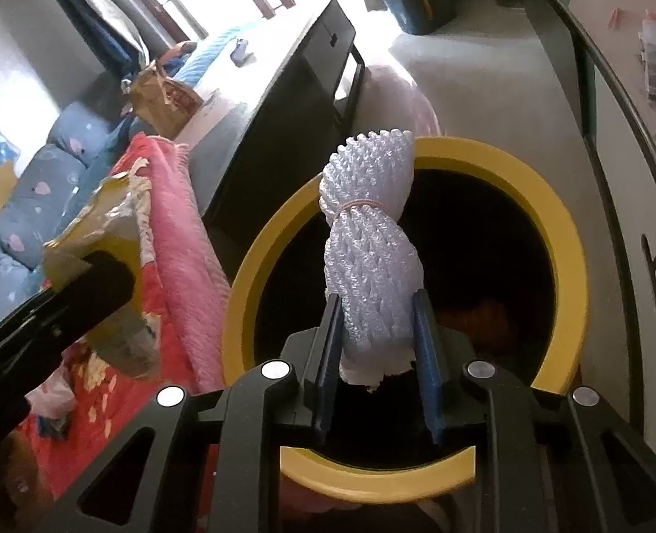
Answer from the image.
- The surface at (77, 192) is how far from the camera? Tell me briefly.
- It's about 1.879m away.
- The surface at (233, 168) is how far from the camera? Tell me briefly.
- It's about 0.672m away.
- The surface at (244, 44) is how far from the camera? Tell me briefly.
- It's about 1.063m away.
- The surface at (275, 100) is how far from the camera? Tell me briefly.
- It's about 0.806m away.
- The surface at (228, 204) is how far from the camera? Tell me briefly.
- It's about 0.659m away.
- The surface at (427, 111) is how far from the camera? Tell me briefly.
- It's about 1.074m away.
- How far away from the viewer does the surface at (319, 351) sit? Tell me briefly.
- Approximately 0.092m.
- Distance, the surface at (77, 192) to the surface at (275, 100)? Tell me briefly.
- Estimated: 1.916m.
